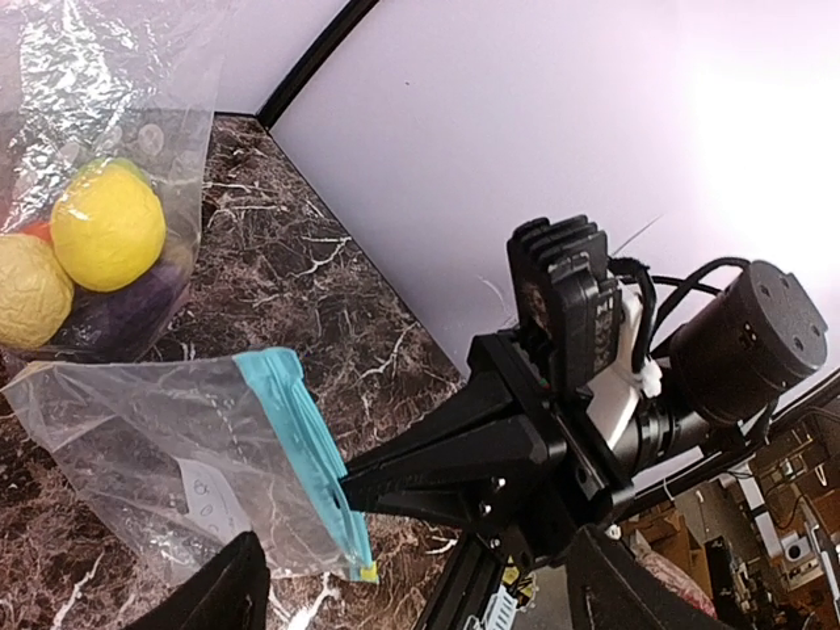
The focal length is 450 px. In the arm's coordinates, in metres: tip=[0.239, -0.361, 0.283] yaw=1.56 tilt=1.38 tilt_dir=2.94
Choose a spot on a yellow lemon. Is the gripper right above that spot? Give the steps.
Yellow lemon: at (36, 289)
Where the gripper would land: (145, 624)
Gap right in the picture ≈ -0.153 m
Gap up in the picture ≈ 0.128 m
Picture right, in the arm's axes = (cos(yaw), sin(yaw)) = (cos(1.56), sin(1.56)) = (0.011, 1.000)
Picture up, in the arm's axes = (-sin(yaw), cos(yaw)) = (-1.000, 0.011)
Move = gap right · picture right + gap up · picture up = -0.153 · (0.011, 1.000) + 0.128 · (-1.000, 0.011) = (-0.130, -0.152) m
Target = tip + move = (0.239, -0.361) + (-0.130, -0.152) = (0.109, -0.513) m
Length of the move = √((-0.130)² + (-0.152)²) = 0.200 m
Lined up (within 0.02 m)? 0.200 ≥ 0.02, so no
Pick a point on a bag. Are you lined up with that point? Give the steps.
Bag: at (109, 91)
Where the gripper would land: (145, 624)
Gap right in the picture ≈ -0.168 m
Gap up in the picture ≈ 0.173 m
Picture right, in the arm's axes = (cos(yaw), sin(yaw)) = (cos(1.56), sin(1.56)) = (0.011, 1.000)
Picture up, in the arm's axes = (-sin(yaw), cos(yaw)) = (-1.000, 0.011)
Move = gap right · picture right + gap up · picture up = -0.168 · (0.011, 1.000) + 0.173 · (-1.000, 0.011) = (-0.175, -0.166) m
Target = tip + move = (0.239, -0.361) + (-0.175, -0.166) = (0.064, -0.527) m
Length of the move = √((-0.175)² + (-0.166)²) = 0.241 m
Lined up (within 0.02 m)? 0.241 ≥ 0.02, so no
